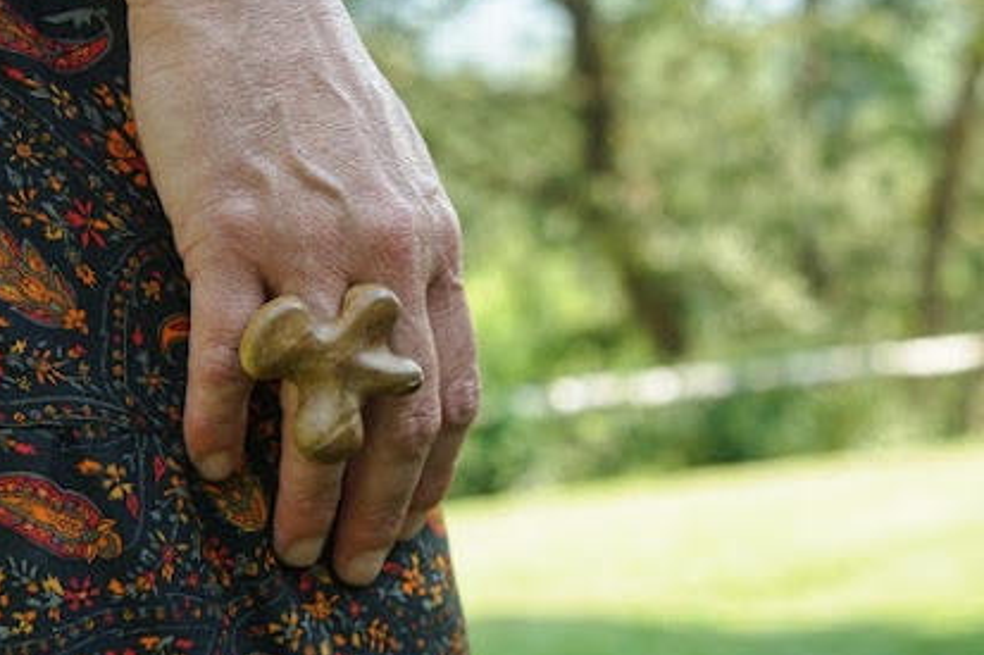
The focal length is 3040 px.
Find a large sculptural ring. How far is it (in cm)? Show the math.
Location: (329, 365)
Endpoints: (299, 298), (360, 444)
Size in the image = √((360 - 299)² + (444 - 298)²) = 158 px
Actual size ≈ 4.4 cm
Depth = focal length · actual size / size in the image = 3040 · 4.4 / 158 = 84.7 cm
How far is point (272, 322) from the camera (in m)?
0.834
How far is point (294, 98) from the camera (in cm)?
85.9
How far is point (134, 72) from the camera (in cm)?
87.3
